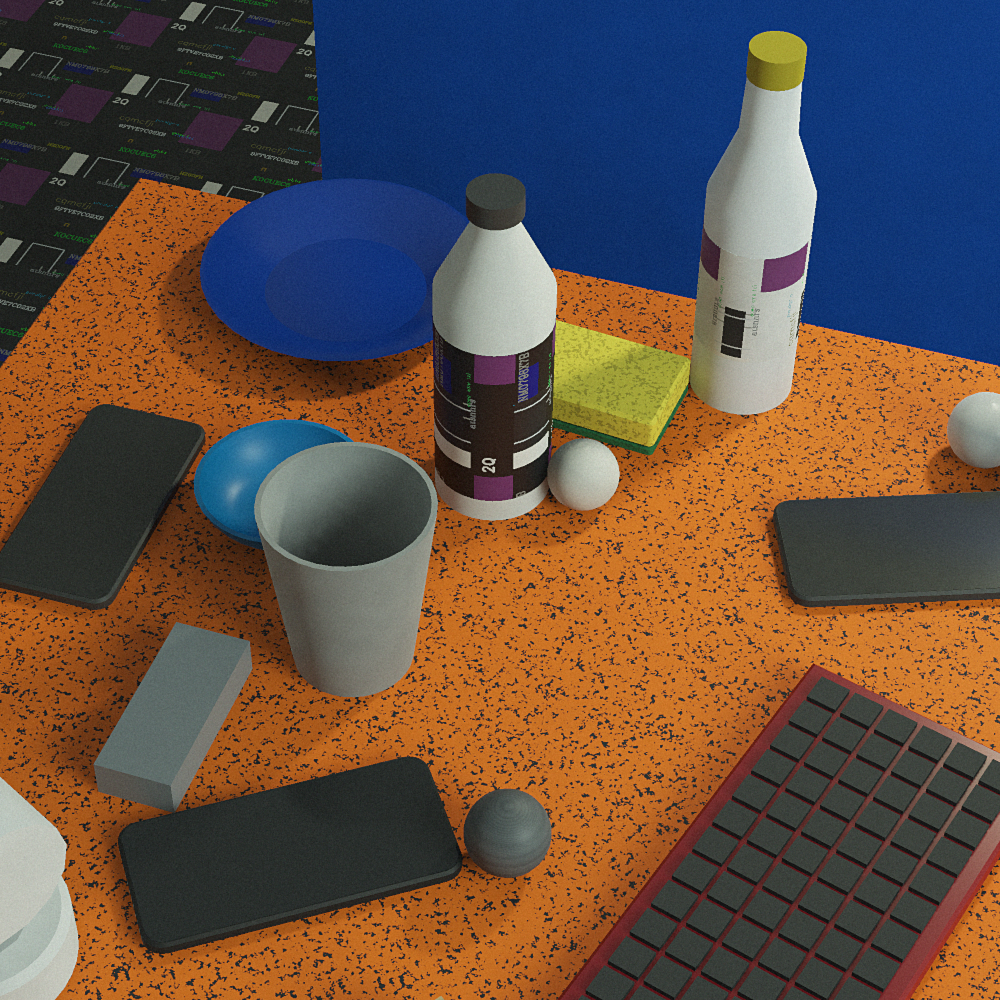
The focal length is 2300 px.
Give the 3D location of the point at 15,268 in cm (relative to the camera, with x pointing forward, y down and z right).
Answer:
(249.5, -25.1, -52.6)

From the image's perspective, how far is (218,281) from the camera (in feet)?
4.538

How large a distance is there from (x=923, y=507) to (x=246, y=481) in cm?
37.5

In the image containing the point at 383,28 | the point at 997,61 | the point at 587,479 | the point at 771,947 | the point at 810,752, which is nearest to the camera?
the point at 771,947

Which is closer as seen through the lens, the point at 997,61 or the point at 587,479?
the point at 587,479

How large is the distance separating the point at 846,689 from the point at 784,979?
17.6 cm

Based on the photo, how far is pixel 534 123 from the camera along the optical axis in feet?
5.765

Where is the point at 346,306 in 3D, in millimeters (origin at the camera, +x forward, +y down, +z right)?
(1389, -117, -93)

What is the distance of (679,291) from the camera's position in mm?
1824

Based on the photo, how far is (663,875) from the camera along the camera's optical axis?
1.082 m

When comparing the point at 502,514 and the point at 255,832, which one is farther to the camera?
the point at 502,514

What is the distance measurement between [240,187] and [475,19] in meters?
0.933

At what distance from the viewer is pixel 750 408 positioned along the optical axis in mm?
1327

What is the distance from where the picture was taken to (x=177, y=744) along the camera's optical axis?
1125 millimetres

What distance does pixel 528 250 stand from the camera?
116.6 centimetres

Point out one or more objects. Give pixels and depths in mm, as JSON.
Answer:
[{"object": "plate", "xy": [331, 268], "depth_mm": 1415}, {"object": "bottle", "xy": [493, 359], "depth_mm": 1184}]

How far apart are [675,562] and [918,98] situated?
540 millimetres

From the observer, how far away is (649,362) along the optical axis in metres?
1.323
